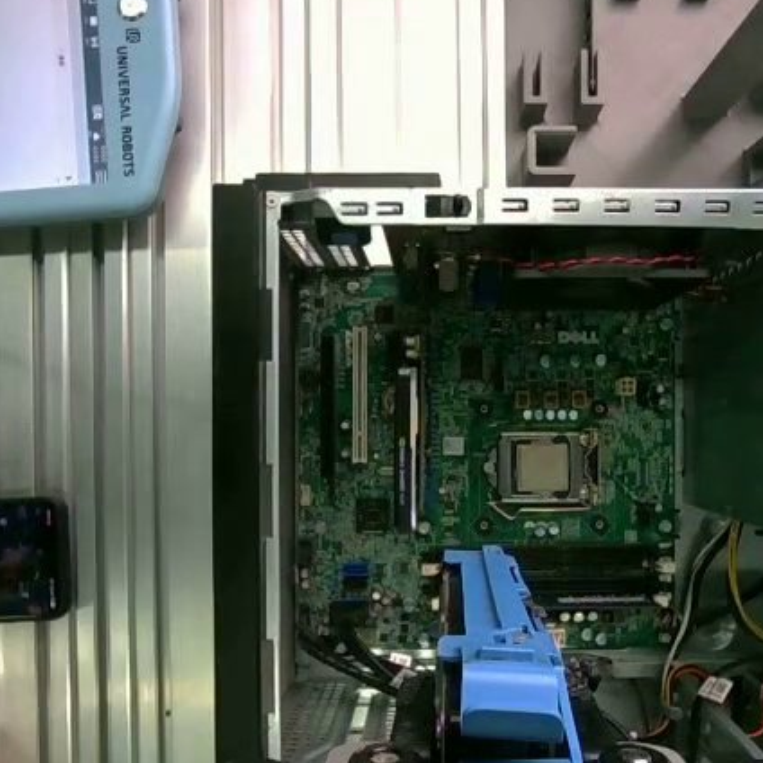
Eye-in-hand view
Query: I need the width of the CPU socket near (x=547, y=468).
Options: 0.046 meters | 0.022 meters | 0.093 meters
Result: 0.046 meters
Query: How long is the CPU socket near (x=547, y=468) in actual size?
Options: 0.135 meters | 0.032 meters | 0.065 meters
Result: 0.065 meters
